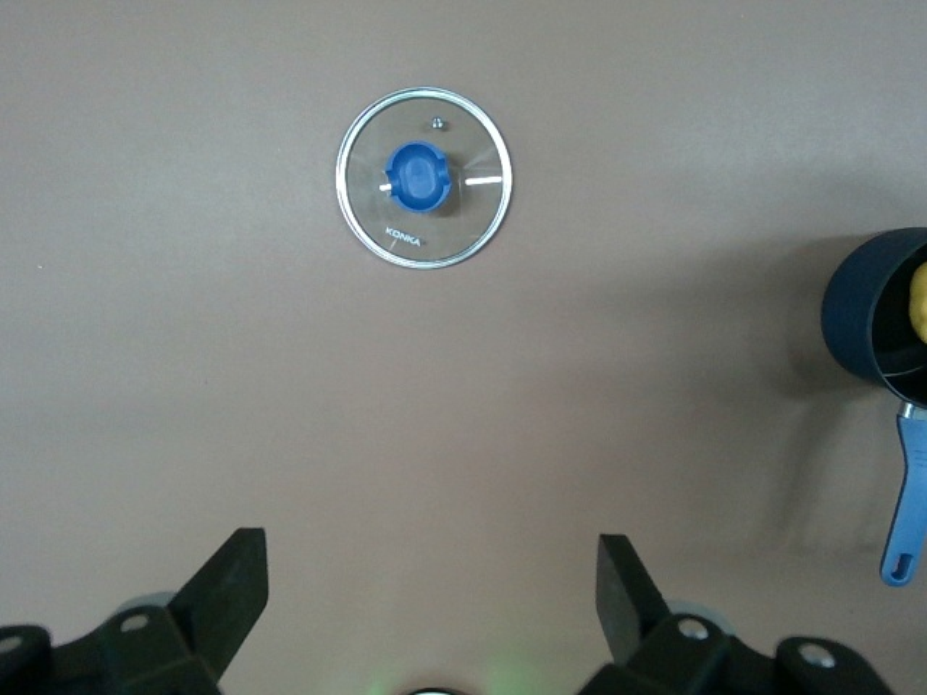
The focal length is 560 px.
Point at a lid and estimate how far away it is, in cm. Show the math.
Location: (423, 177)
Edges: (361, 115), (486, 241)
Size in pixels = √((486 − 361)² + (241 − 115)²) = 177 px
True size ≈ 17.2 cm
Depth = focal length × true size / size in pixels = 560 × 17.2 / 177 = 54.4 cm
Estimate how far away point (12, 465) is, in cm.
63.4
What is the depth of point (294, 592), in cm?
66.0
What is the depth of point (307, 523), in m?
0.641
